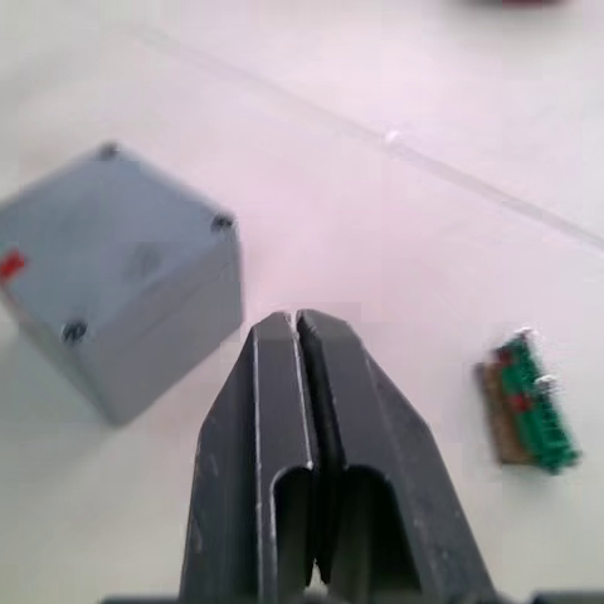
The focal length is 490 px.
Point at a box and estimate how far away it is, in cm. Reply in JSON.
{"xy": [111, 261], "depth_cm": 16.5}
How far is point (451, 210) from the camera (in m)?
0.262
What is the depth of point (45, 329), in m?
0.153
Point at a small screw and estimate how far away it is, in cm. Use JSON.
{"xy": [74, 330], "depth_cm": 14.6}
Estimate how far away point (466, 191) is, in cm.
27.1
